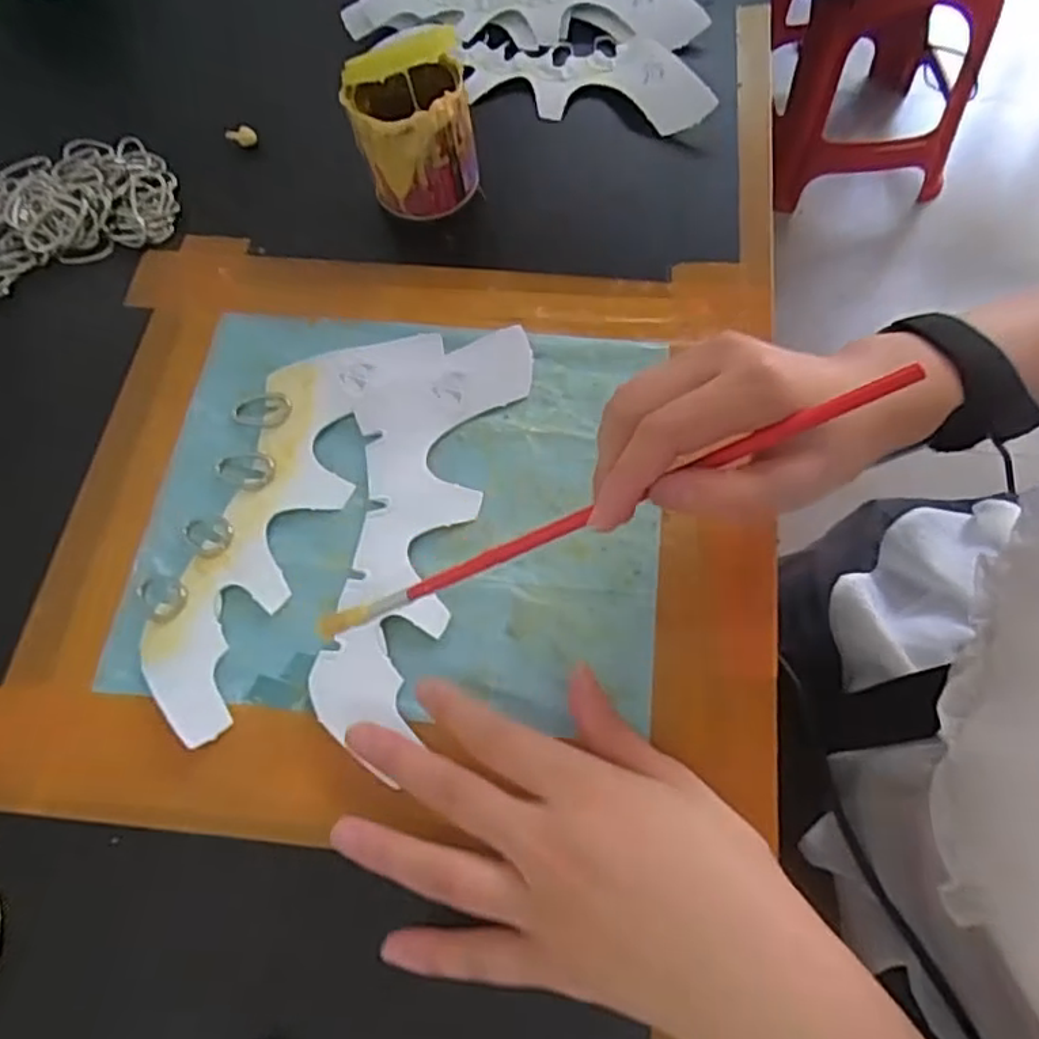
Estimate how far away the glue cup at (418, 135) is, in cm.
44.4
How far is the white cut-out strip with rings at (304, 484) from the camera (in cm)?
38.3
